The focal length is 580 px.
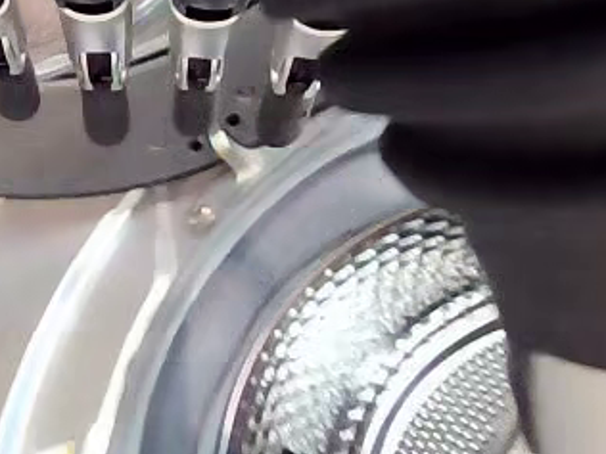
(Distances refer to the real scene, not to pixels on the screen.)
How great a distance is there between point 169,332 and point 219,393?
0.370 feet

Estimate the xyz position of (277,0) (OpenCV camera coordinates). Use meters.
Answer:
(-0.003, -0.029, 0.074)

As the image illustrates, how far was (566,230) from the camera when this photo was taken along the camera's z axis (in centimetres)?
7.2

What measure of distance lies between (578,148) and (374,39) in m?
0.024

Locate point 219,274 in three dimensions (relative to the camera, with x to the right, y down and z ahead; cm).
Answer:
(-4.2, 2.4, 28.4)

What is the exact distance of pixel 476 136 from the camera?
7.0 centimetres

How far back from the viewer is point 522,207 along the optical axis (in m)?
0.071

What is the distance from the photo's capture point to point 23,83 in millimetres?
149

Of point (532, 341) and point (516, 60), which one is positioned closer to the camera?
point (516, 60)

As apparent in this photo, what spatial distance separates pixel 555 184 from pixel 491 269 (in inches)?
1.14

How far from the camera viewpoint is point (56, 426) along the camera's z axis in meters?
0.239

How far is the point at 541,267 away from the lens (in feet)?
0.271

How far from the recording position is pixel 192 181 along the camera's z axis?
27.4cm

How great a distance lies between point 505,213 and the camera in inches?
2.89

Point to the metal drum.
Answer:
[409, 389]

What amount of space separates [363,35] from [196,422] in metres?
0.275
